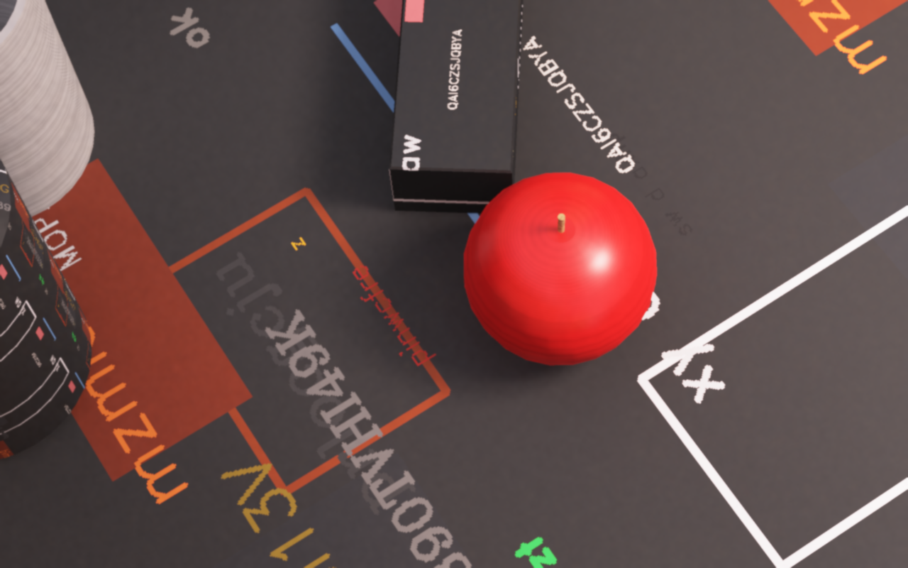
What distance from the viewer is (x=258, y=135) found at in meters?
0.763

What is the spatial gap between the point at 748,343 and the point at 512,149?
0.115m

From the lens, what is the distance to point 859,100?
0.760 metres

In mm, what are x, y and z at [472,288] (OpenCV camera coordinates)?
(7, 2, 686)

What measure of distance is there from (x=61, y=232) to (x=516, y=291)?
0.196 metres

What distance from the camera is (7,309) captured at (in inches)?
24.57

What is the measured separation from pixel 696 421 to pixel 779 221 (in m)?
0.090

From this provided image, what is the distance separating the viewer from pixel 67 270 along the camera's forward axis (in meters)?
0.742

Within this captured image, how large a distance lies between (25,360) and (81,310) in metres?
0.065

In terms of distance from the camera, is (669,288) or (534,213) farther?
(669,288)

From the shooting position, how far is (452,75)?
729mm

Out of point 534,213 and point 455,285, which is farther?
point 455,285

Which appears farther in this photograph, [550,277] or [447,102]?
[447,102]

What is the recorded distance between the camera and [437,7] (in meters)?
0.742

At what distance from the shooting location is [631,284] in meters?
0.673

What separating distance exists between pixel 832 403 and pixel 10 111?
0.321 m

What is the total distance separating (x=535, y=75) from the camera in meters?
0.770

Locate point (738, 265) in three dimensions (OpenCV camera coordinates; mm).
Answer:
(110, -7, 732)

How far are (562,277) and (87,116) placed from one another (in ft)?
0.706

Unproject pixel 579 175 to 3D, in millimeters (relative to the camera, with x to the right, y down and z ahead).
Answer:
(46, -39, 691)

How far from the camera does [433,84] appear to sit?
0.728 m
